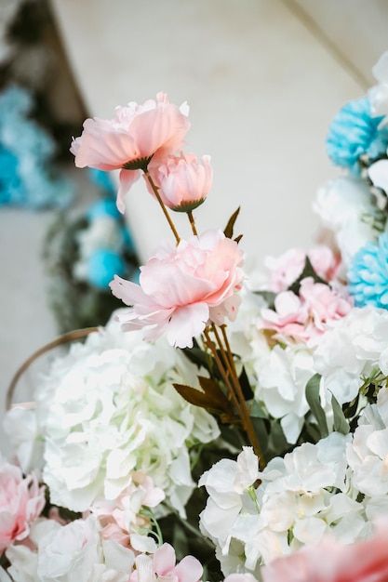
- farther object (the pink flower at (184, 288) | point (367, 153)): point (367, 153)
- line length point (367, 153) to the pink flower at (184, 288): 269 mm
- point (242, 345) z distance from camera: 892 mm
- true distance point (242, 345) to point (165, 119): 220 mm
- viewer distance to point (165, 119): 779 mm
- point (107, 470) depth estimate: 839 mm
